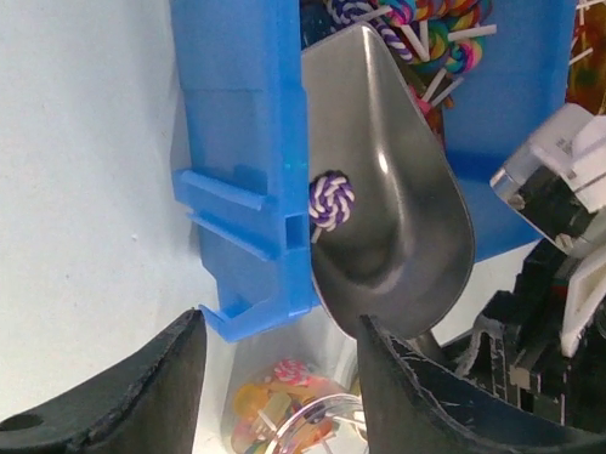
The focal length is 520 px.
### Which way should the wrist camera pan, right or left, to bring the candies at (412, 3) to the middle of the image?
right

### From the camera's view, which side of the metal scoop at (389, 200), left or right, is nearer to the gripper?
left

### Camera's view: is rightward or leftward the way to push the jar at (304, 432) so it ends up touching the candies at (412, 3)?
rightward

